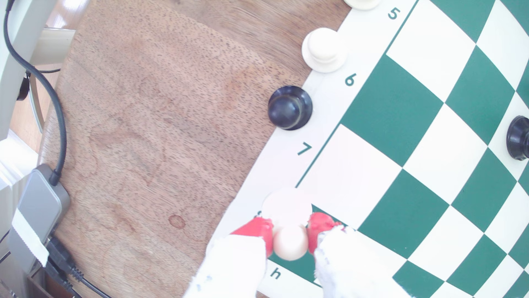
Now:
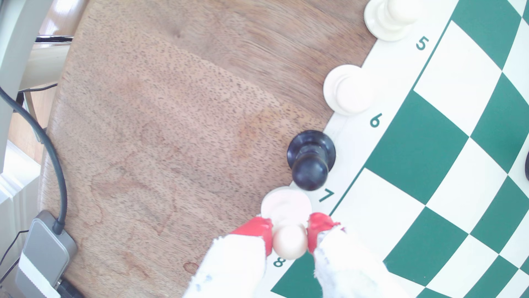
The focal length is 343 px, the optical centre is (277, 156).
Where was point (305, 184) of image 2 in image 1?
[278, 120]
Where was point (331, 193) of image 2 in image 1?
[308, 147]
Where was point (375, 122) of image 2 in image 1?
[350, 81]
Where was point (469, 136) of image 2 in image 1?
[443, 102]
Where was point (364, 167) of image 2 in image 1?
[340, 123]
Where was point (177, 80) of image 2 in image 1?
[175, 40]
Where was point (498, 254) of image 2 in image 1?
[483, 233]
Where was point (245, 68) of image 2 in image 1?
[234, 30]
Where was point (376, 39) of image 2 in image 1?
[350, 8]
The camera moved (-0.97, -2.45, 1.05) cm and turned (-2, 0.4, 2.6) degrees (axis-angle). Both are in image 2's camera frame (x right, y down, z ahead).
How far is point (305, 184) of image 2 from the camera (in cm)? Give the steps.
Match in image 1: (278, 120)
Lens distortion: small
Corrected for the turn = (278, 120) rotated by (2, -0.4, -2.6) degrees = (274, 108)
Shift in y = 108 - 184 = -76 px
Pixels from centre = 108 - 156 = -48 px
Depth = (focal length × move down - pixels from centre × move ahead) / shift = (343 × (-2.45) - (-48) × 1.05) / (-76) = (-840.35 - (-50.4)) / (-76) = -789.95 / (-76) = 10.4 cm
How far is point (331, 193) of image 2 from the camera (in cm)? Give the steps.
Match in image 1: (308, 147)
Lens distortion: small
Corrected for the turn = (308, 147) rotated by (2, -0.4, -2.6) degrees = (305, 134)
Shift in y = 134 - 193 = -59 px
Pixels from centre = 134 - 156 = -22 px
Depth = (focal length × move down - pixels from centre × move ahead) / shift = (343 × (-2.45) - (-22) × 1.05) / (-59) = (-840.35 - (-23.1)) / (-59) = -817.25 / (-59) = 13.9 cm
